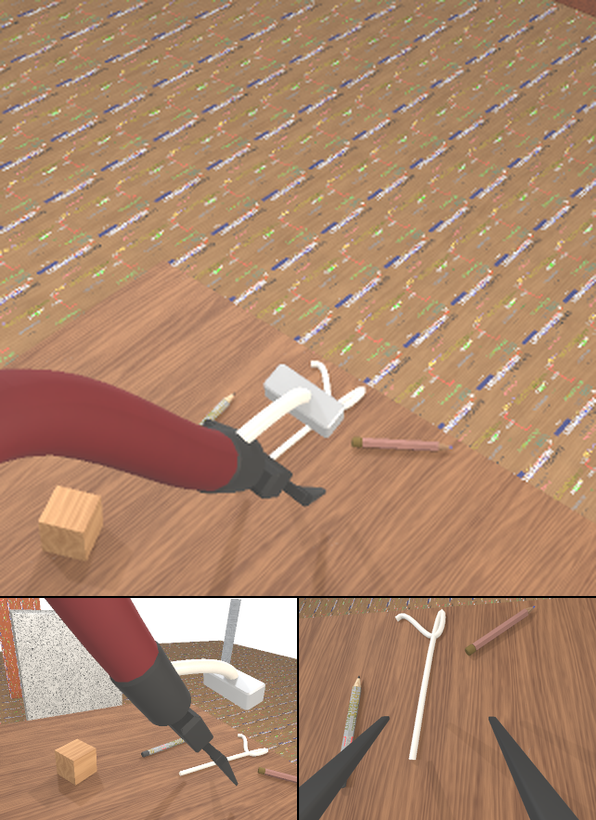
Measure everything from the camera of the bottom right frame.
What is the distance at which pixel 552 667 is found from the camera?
6.37 inches

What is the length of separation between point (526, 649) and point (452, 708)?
0.11 metres

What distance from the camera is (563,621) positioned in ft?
0.57

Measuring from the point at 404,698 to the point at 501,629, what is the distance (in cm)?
14.1

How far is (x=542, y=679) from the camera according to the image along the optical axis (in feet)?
0.53

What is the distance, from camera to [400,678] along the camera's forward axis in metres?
0.19

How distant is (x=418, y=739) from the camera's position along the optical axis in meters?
0.16

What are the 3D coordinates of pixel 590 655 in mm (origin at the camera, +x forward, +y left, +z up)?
(158, -155, 58)

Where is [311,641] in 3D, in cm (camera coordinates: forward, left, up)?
(24.3, 20.5, 10.3)

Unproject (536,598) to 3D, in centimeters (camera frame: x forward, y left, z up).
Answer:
(103.9, -63.1, 78.6)

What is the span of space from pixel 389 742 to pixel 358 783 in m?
0.05

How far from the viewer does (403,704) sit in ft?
0.60

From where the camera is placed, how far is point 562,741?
14.1 cm

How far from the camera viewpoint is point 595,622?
16.7 centimetres

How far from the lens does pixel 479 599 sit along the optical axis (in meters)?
1.13
